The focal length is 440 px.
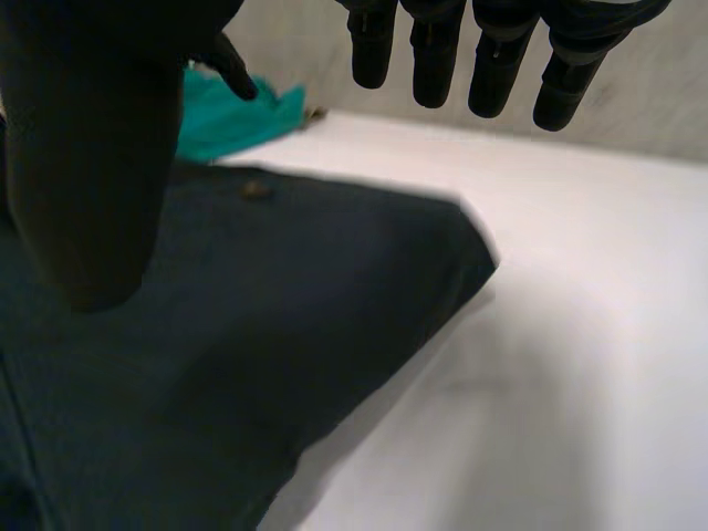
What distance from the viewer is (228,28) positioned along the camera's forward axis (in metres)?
0.85

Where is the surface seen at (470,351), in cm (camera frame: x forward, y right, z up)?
(23.2, 6.4, -4.8)

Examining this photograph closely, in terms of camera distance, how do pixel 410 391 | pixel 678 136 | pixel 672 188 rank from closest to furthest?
pixel 410 391, pixel 672 188, pixel 678 136

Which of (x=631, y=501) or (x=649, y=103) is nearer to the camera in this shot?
(x=631, y=501)

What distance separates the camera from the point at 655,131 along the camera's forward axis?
0.54 m

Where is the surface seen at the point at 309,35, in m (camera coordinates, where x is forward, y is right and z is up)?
(0.755, -0.071, 0.394)

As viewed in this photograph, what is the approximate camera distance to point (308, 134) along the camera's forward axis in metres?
0.63

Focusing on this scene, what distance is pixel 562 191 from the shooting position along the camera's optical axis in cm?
43.8

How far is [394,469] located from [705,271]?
10.89 inches

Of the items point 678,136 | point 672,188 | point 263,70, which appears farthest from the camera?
point 263,70

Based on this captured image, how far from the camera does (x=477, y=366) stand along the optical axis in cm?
22.2

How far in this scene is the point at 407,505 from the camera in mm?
161

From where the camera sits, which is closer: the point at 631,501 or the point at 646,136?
the point at 631,501

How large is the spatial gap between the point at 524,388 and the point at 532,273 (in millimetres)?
112

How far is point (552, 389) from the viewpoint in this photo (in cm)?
20.9

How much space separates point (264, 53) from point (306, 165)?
0.45 m

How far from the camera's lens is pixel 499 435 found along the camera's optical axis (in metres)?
0.19

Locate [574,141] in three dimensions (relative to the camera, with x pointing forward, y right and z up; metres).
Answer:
(0.598, 0.310, 0.167)

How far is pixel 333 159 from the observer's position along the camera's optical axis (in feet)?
1.72

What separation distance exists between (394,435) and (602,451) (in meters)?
0.09

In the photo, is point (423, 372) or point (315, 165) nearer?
point (423, 372)

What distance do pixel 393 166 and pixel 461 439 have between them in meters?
0.37

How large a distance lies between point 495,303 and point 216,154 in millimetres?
381
